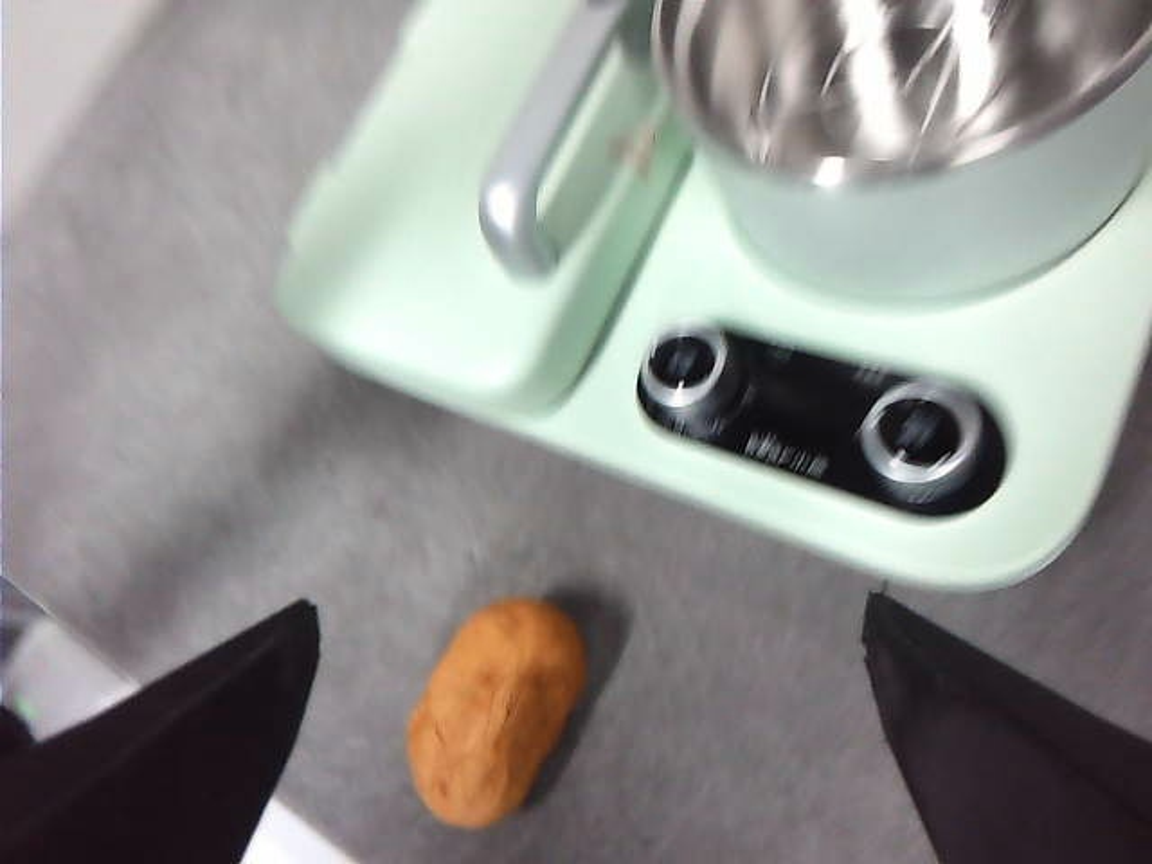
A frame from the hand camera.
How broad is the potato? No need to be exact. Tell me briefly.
About 0.06 m.
